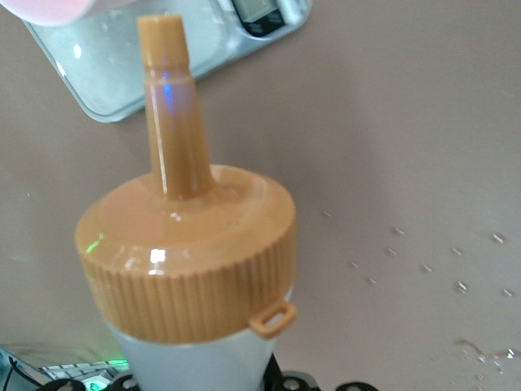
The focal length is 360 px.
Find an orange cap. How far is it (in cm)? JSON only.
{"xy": [187, 248], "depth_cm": 7.0}
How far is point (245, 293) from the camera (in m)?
0.07
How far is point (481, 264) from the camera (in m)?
0.34
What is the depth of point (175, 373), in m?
0.08
